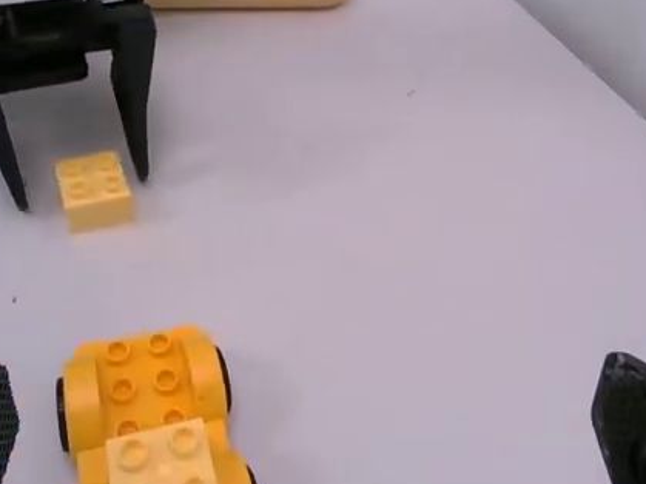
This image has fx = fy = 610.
Question: How much should the claw move across and up or down to aim at the paler yellow brick at 165,480 in inches?
Answer: 1.6 inches to the left / 3.7 inches down

